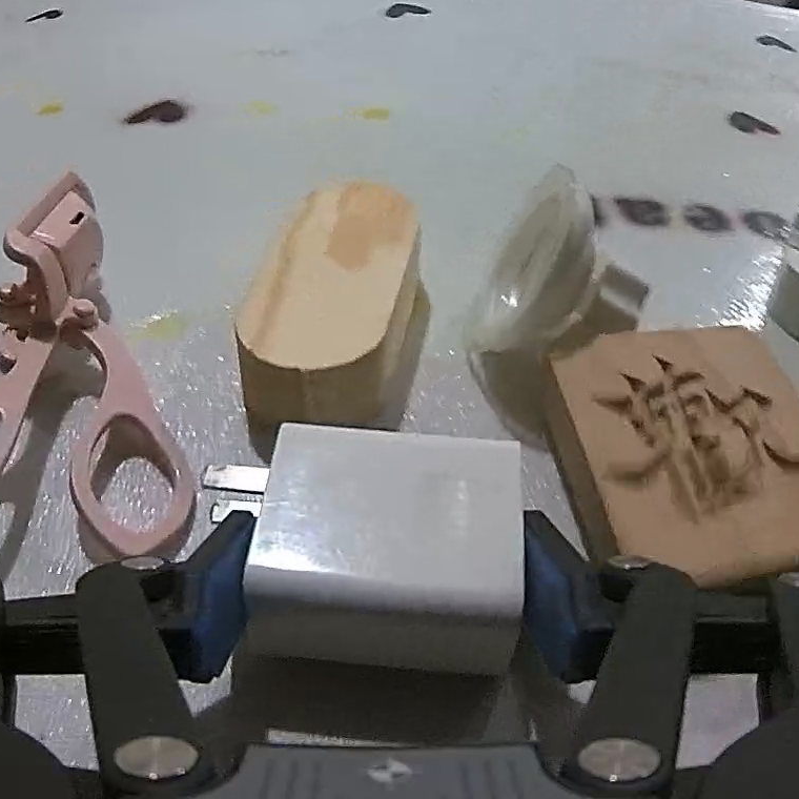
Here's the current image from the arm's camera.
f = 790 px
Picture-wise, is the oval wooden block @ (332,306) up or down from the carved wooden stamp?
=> up
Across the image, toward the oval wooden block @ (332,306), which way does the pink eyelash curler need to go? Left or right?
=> right
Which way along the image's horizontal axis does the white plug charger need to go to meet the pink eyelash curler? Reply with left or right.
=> left
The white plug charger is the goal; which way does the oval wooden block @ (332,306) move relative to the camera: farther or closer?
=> closer
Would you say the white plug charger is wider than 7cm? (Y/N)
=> N.
